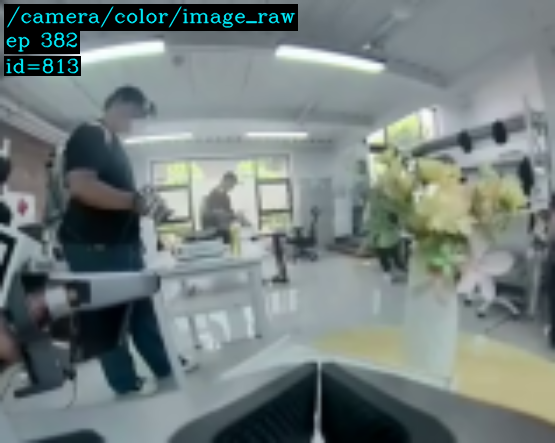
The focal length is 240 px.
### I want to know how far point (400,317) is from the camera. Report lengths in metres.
~2.10 metres.

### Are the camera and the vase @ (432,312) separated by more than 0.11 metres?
Yes.

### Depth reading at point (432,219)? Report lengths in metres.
~0.23 metres.

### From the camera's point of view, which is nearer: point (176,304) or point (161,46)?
Point (176,304).

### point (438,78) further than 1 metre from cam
Yes.

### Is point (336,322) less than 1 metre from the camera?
No.

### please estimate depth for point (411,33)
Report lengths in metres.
~2.18 metres.

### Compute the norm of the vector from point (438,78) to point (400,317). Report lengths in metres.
~3.53 metres.

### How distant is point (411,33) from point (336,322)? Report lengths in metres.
~3.34 metres.

